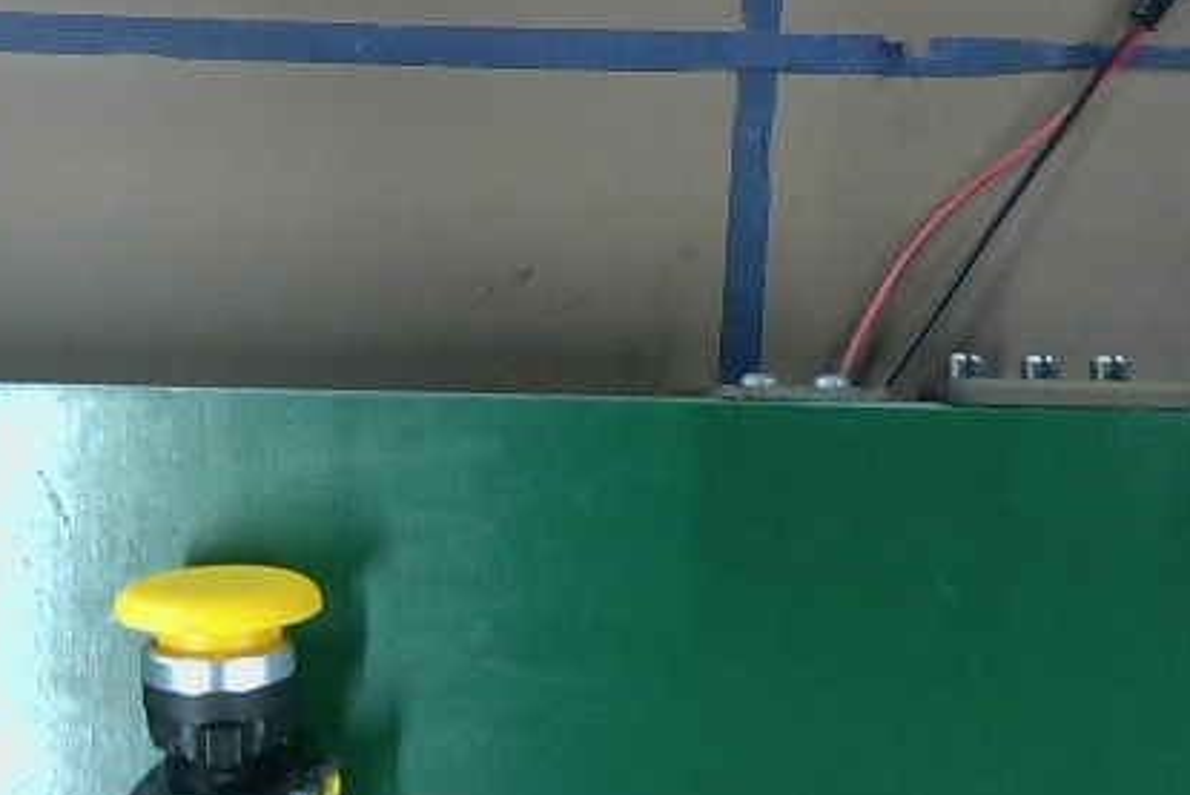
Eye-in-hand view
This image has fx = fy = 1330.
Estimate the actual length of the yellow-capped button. 3.8 centimeters
